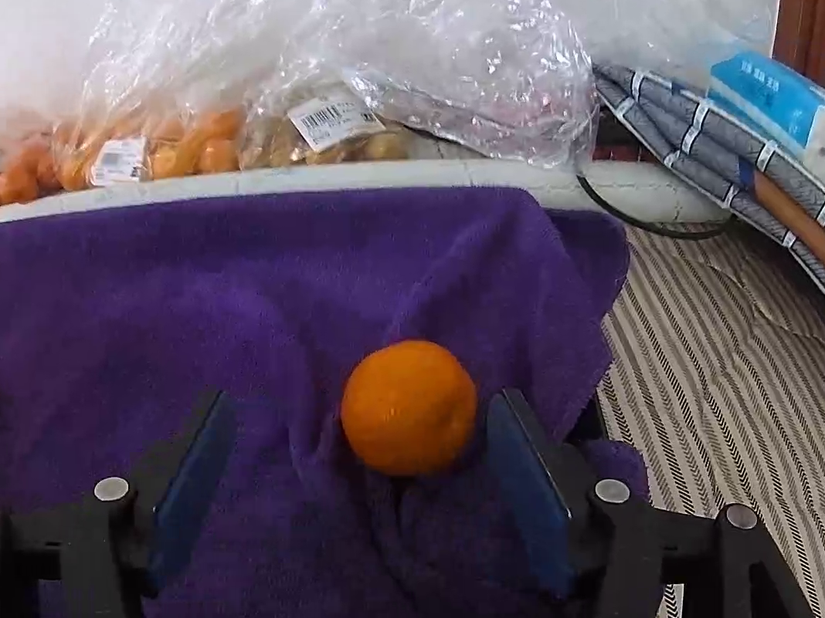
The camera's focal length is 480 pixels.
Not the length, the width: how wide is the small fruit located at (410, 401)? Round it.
Around 4cm, I'd say.
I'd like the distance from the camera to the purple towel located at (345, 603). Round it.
Roughly 12cm from the viewpoint.
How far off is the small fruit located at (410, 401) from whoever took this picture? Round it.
About 14cm from the camera.
